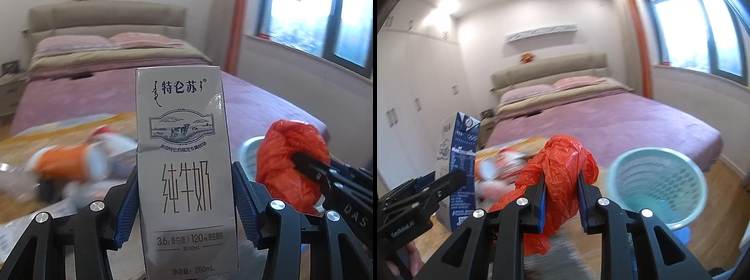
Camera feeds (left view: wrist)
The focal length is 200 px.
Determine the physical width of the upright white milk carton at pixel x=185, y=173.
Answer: 51 mm.
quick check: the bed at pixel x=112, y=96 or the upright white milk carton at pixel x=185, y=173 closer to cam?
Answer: The upright white milk carton.
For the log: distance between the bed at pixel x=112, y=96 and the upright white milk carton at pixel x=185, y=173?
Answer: 1018 mm.
